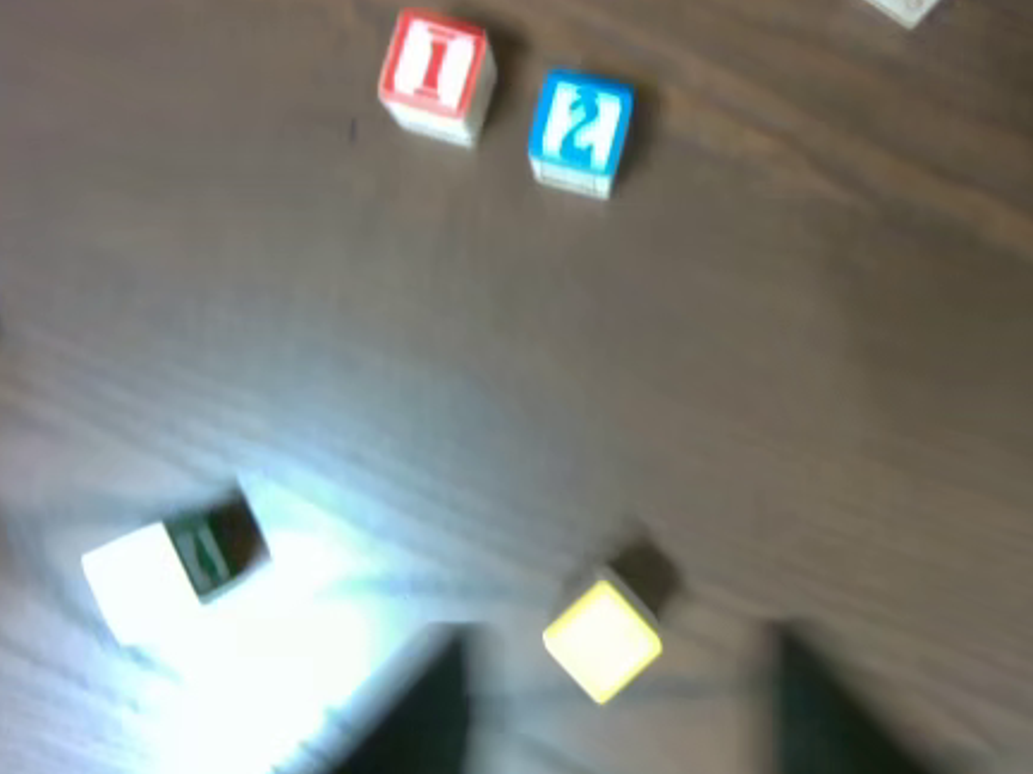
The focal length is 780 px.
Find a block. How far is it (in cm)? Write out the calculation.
Location: (584, 108)
Edges: (533, 123), (622, 143)
Apparent size = sqrt((622 - 533)^2 + (143 - 123)^2) = 91 px
True size: about 3.0 cm
Distance from the camera = focal length * true size / apparent size = 780 * 3.0 / 91 = 25.7 cm
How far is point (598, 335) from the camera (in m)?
0.29
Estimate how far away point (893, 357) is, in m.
0.29
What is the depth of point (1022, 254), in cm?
29.3
